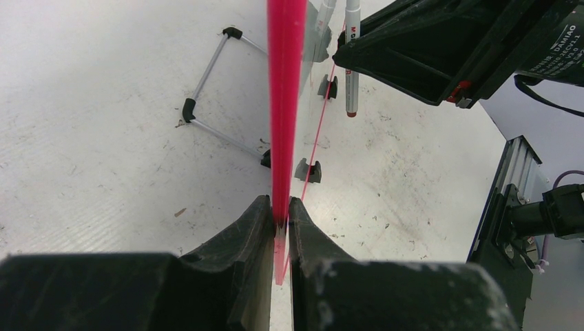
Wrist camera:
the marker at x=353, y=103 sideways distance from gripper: 5.8 cm right
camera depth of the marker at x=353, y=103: 25.6 cm
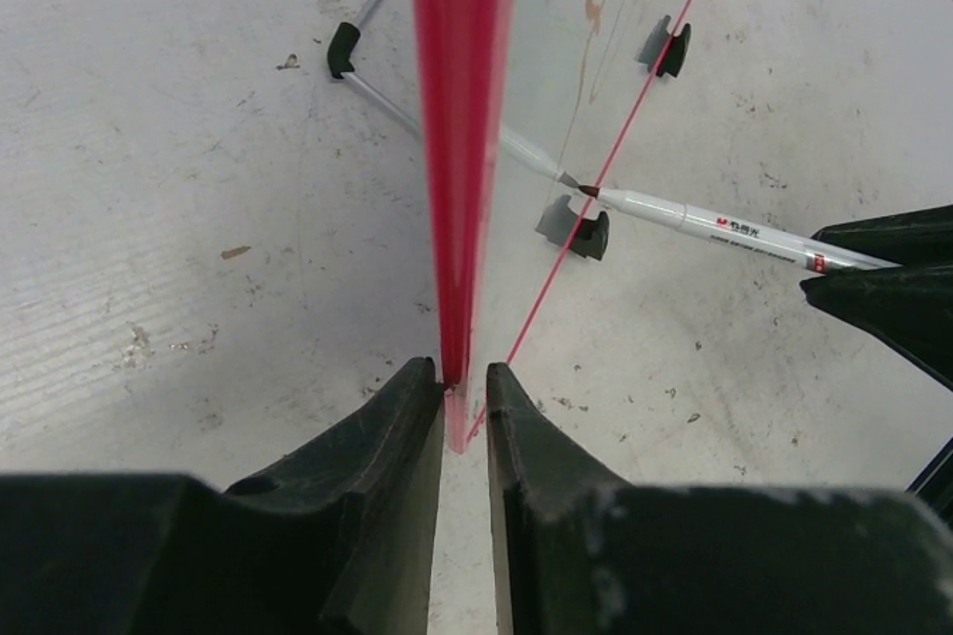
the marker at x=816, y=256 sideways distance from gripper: 11.6 cm right
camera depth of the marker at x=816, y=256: 20.3 cm
